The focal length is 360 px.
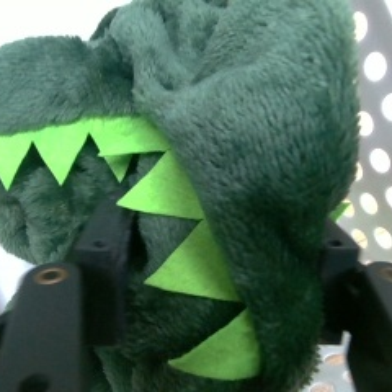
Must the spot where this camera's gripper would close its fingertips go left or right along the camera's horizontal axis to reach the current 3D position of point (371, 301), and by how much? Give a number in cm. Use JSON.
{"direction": "right", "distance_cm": 3.3}

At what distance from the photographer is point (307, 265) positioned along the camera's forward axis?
0.076 metres

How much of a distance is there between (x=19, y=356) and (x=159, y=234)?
3.9 cm

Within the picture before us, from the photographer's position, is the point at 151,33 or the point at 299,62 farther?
the point at 151,33

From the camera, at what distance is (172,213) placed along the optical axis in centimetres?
8.1

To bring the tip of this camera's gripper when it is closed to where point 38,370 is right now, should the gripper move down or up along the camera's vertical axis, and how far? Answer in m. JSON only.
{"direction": "down", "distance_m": 0.017}

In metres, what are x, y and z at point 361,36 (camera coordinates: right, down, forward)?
(0.051, -0.050, 0.115)

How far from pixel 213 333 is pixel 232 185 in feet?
0.111

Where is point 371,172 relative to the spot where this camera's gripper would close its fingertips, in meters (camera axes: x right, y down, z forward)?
(0.063, -0.016, 0.019)

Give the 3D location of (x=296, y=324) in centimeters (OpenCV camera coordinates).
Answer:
(2.1, 2.7, 7.5)

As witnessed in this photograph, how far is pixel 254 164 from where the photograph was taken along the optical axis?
67 mm

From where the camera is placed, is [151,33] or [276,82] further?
[151,33]

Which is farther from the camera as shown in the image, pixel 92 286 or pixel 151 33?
pixel 151 33

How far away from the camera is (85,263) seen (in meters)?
0.071

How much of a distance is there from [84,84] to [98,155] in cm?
2.5

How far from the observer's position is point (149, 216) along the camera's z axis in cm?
8.2

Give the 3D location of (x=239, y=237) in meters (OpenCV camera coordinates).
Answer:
(0.008, 0.008, 0.071)

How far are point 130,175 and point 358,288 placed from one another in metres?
0.056

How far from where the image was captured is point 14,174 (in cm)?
9.5

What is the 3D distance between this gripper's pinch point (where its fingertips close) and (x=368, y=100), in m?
0.070

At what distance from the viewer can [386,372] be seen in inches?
2.44

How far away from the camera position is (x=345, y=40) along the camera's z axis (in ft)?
0.216

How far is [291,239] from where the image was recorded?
2.85 inches

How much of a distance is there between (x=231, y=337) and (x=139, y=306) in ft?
0.070

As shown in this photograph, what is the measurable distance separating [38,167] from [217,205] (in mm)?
51
